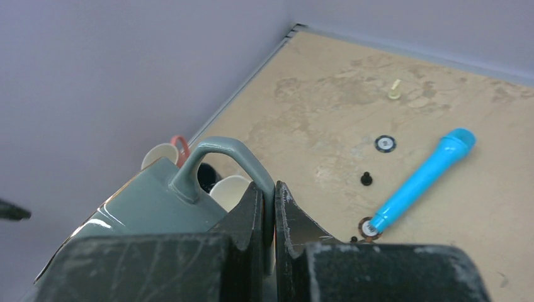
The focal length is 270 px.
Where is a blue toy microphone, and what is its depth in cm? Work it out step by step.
Pixel: (456, 143)
Edges: (366, 228), (470, 132)
Size in pixels = √((470 - 366)² + (228 - 132)²) = 142 px
Real size ≈ 23.8 cm
Distance = focal length × real size / size in pixels = 270 × 23.8 / 142 = 45.3 cm
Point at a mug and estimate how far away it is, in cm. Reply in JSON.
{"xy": [165, 150], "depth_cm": 55.2}
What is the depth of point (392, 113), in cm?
56.6
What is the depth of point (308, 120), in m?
0.616
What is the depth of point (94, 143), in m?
0.561
